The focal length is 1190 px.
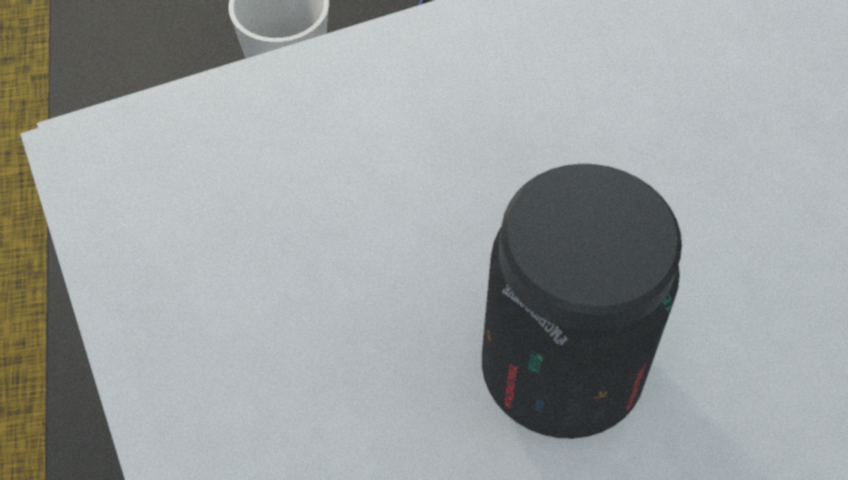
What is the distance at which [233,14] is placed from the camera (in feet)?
2.67

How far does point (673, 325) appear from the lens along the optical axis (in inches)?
18.78

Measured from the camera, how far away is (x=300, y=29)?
2.867 feet

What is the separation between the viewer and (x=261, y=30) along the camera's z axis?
86.7 centimetres

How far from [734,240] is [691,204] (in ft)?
0.08

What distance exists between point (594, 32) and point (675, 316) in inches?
6.13

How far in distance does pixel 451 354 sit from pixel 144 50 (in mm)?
535

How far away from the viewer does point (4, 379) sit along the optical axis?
1.81 meters

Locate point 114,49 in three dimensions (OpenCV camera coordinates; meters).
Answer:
(-0.239, -0.147, 0.915)

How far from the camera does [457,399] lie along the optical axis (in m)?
0.46

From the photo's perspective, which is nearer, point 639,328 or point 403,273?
point 639,328

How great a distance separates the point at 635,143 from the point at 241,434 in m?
0.21

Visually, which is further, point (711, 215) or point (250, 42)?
point (250, 42)

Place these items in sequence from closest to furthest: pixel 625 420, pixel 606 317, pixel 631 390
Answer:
pixel 606 317
pixel 631 390
pixel 625 420

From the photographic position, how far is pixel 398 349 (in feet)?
1.54

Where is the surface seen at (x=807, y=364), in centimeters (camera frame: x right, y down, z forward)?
(15.1, 4.9, 46.8)

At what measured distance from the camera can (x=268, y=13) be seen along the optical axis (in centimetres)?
86.1
